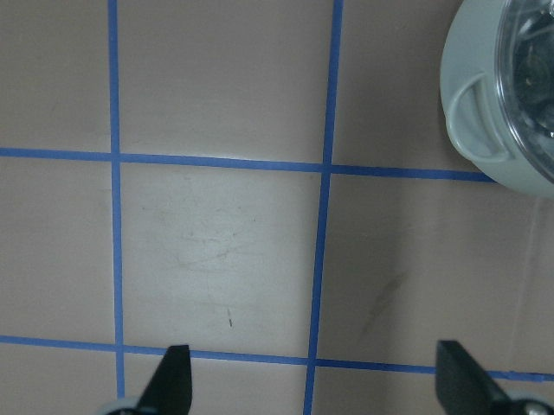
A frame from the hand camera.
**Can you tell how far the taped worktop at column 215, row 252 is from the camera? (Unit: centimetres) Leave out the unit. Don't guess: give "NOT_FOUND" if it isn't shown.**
47.2

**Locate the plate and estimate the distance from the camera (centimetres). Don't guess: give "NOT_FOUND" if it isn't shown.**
NOT_FOUND

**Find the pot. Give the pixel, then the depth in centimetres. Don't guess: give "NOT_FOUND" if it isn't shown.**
column 472, row 130, 33.9 centimetres

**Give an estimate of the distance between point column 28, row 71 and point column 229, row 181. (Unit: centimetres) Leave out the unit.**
25.4

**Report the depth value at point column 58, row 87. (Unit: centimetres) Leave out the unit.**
44.4

